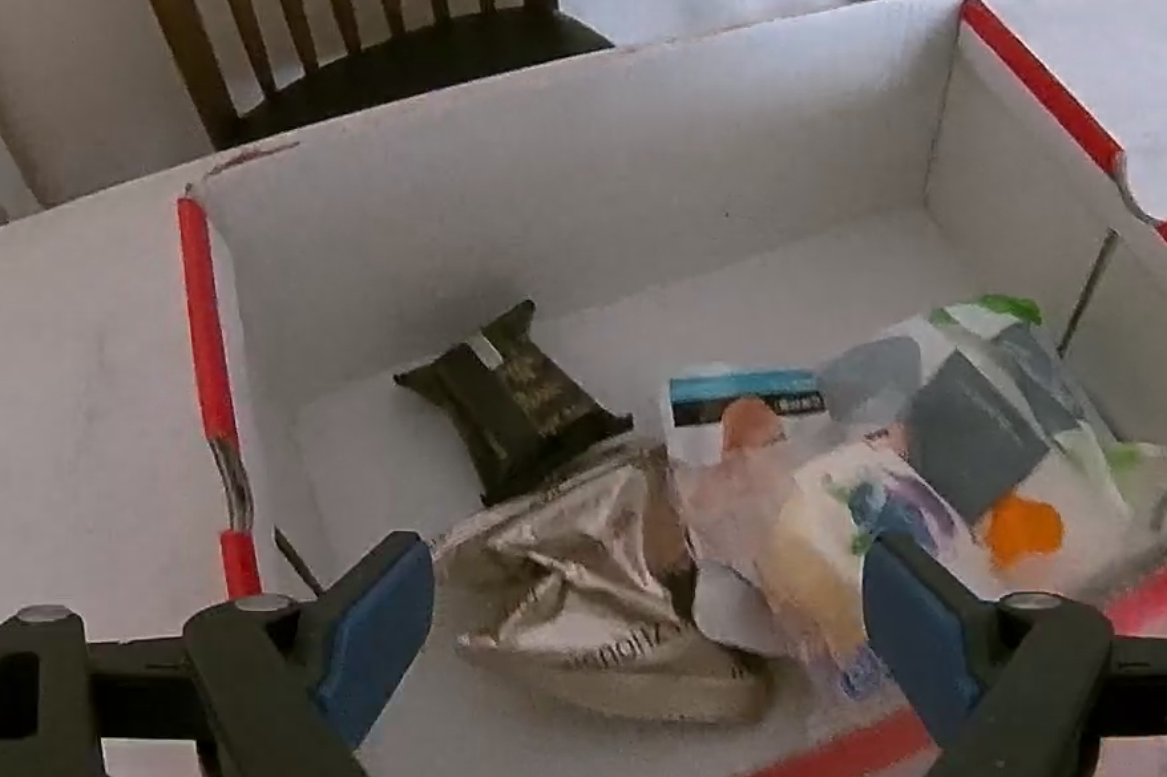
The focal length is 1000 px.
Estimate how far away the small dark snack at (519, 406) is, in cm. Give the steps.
Physical span: about 5.5 cm
Endpoints: (469, 338), (562, 466)
Span in the image = sqrt((562 - 469)^2 + (466 - 338)^2) = 158 px
Distance from the camera = focal length * physical span / span in the image = 1000 * 5.5 / 158 = 34.8 cm
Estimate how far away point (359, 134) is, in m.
0.291
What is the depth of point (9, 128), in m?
0.998
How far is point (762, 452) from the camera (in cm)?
33.1
